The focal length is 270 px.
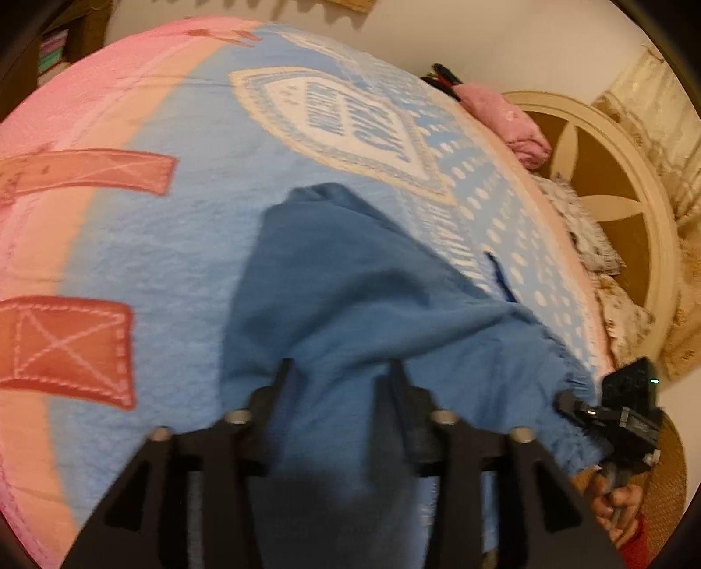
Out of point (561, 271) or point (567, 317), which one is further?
point (561, 271)

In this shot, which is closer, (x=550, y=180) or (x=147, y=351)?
(x=147, y=351)

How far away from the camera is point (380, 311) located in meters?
0.143

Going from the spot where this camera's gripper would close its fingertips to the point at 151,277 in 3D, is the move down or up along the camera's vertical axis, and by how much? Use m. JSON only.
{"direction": "up", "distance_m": 0.046}

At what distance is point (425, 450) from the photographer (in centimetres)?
6.7

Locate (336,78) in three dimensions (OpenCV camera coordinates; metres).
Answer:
(-0.014, -0.436, 0.397)

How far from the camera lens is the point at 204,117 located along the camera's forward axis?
0.595 ft

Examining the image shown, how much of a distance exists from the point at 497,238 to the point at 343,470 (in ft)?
1.236

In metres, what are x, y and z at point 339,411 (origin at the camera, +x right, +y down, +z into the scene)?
(-0.002, 0.056, 0.125)

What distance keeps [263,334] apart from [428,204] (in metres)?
0.250

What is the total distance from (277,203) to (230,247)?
0.172 ft

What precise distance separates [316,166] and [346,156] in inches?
2.15

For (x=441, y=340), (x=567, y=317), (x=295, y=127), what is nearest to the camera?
(x=441, y=340)

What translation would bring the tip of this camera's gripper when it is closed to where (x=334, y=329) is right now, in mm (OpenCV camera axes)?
(-5, -19, 6)

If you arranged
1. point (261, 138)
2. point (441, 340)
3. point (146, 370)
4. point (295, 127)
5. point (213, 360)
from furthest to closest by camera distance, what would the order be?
1. point (295, 127)
2. point (261, 138)
3. point (441, 340)
4. point (213, 360)
5. point (146, 370)

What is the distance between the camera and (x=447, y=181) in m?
0.365

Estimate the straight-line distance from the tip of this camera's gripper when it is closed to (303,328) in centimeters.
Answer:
2.8

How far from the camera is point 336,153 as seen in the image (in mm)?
252

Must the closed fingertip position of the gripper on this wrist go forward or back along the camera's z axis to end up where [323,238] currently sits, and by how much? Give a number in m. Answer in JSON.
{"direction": "forward", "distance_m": 0.024}

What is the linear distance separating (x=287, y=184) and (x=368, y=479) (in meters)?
0.207

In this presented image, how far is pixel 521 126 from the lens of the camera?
2.968 ft

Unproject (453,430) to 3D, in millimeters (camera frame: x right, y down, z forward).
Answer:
(33, 40, 68)

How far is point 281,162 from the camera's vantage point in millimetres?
203

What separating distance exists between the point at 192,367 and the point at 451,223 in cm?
30.0

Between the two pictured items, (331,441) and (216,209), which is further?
(216,209)

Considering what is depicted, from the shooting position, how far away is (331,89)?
35.3cm

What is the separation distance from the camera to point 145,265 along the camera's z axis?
112mm
